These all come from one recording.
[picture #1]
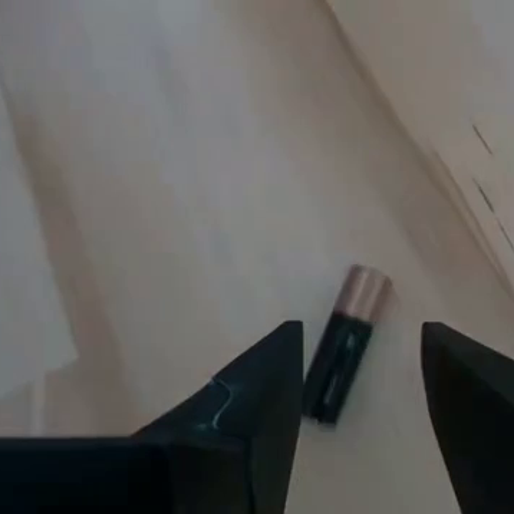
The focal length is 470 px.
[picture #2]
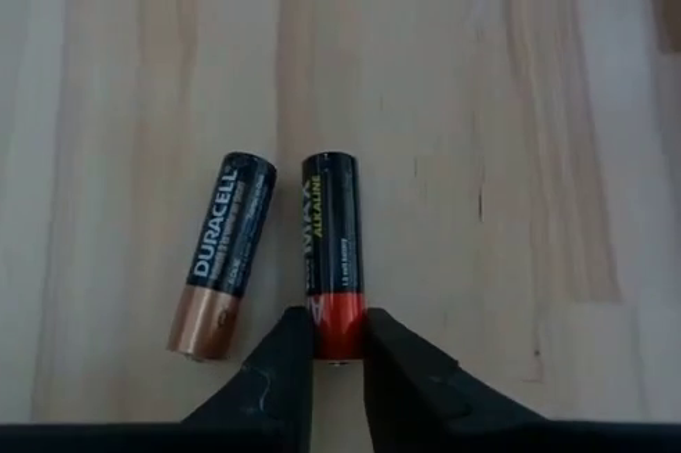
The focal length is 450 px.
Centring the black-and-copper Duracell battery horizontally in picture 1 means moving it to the left.
